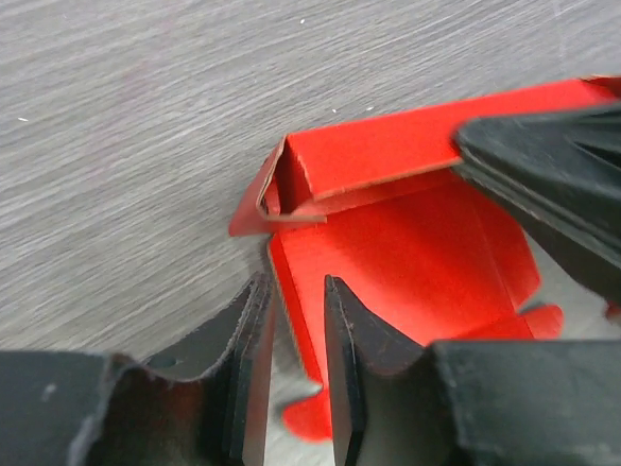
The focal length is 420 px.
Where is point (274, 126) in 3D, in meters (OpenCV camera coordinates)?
(-0.019, -0.056, 0.220)

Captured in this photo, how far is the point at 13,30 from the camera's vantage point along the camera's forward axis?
198 millimetres

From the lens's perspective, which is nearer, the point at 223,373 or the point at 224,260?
the point at 223,373

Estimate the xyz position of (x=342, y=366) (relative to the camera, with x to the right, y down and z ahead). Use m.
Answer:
(0.007, 0.028, 0.086)

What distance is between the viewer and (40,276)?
7.00 inches

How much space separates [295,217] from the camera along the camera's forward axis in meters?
0.155

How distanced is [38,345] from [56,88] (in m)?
0.119

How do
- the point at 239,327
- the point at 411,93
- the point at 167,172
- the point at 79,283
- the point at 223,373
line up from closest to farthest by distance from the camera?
the point at 223,373, the point at 239,327, the point at 79,283, the point at 167,172, the point at 411,93

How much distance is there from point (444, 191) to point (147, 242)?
0.158m

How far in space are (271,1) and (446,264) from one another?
0.582 feet

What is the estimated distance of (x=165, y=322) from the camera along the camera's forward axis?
0.186 m

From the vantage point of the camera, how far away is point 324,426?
0.630 ft

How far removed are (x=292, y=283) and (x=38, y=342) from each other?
11.2 centimetres

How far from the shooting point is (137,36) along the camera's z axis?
0.213 meters

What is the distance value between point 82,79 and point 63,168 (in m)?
0.047

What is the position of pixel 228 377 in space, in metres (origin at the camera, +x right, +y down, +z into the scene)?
(-0.013, 0.023, 0.065)

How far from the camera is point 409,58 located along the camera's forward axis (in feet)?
0.825

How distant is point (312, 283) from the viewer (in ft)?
0.673

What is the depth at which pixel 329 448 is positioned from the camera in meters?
0.193

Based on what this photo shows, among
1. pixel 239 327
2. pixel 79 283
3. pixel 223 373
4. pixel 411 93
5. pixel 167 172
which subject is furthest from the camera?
pixel 411 93

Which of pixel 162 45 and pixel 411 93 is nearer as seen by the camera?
pixel 162 45

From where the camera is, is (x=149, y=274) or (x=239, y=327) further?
(x=149, y=274)

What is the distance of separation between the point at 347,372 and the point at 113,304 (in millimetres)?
140
